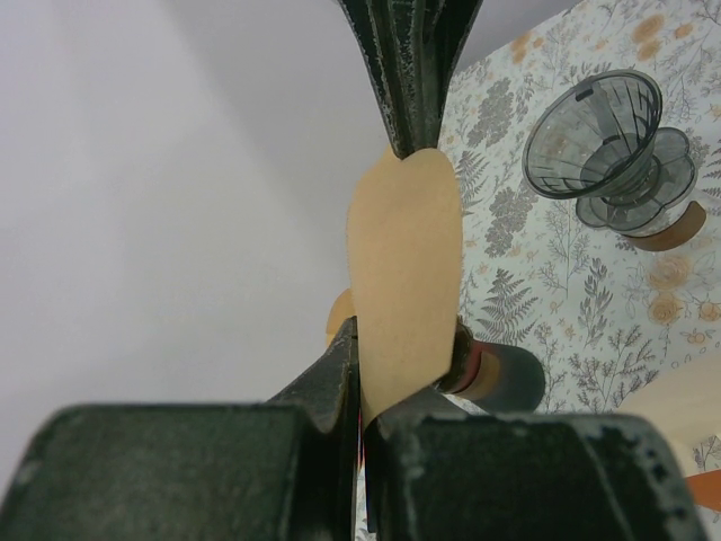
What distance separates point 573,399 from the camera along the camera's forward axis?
0.471 m

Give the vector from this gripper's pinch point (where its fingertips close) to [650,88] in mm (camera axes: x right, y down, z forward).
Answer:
(193, -143, 145)

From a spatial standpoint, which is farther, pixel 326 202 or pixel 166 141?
pixel 326 202

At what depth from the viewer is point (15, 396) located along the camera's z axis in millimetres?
567

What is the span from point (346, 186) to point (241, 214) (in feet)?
0.736

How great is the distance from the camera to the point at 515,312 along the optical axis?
22.91 inches

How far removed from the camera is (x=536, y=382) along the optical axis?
0.505m

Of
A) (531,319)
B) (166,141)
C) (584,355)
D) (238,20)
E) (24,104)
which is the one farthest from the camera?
(238,20)

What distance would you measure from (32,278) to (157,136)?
0.888ft

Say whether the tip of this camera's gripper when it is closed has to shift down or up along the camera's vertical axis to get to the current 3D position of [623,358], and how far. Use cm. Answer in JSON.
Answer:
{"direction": "down", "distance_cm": 6.9}

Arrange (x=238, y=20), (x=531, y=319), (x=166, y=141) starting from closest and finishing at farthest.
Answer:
(x=531, y=319) → (x=166, y=141) → (x=238, y=20)

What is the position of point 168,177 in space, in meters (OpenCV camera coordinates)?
(-0.313, -0.148, 0.692)

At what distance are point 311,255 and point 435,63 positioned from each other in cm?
70.3

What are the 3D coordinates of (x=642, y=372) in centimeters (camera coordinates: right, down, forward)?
(26.9, 9.9, 42.8)

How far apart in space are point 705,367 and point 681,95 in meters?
0.366

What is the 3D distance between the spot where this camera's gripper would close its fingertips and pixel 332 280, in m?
0.697

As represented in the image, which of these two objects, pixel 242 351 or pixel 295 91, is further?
pixel 295 91

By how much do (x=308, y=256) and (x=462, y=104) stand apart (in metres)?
0.437

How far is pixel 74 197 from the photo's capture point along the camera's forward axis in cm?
62.0

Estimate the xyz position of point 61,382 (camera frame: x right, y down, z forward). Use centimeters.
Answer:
(-41.6, 15.1, 59.4)

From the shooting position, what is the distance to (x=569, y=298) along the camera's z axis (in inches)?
20.63

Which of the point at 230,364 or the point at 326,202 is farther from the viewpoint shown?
the point at 326,202

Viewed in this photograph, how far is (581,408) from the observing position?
46.1 centimetres

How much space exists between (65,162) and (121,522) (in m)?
0.736

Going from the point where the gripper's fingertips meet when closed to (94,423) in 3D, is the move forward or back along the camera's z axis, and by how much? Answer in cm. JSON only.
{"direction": "back", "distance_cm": 11.6}

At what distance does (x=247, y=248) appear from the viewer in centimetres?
75.4

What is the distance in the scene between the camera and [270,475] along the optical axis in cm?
3.1
